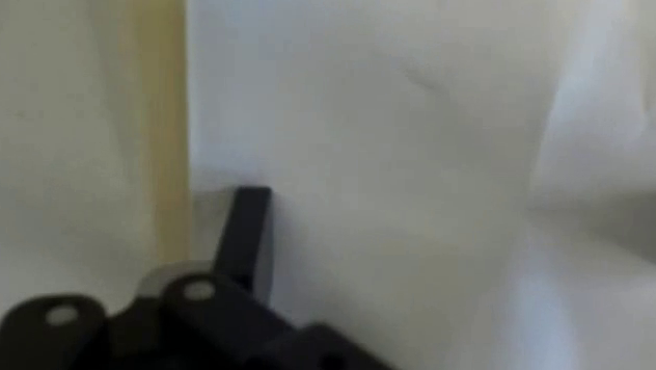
Would you say pixel [201, 320] or the paper towel at [376, 51] is farther from the camera? Format: JSON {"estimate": "paper towel at [376, 51]"}
Would you say pixel [239, 307] or pixel [340, 259] is farther from the camera? Format: JSON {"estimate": "pixel [340, 259]"}
Would you say pixel [351, 268] or pixel [313, 38] is farther from the camera? Format: JSON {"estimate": "pixel [351, 268]"}
Less than 8 cm from the camera: is that where pixel [508, 336] is? Format: JSON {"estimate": false}
Quick one: depth of pixel [41, 95]? Report lengths in centimeters. Format: JSON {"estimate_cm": 15.2}
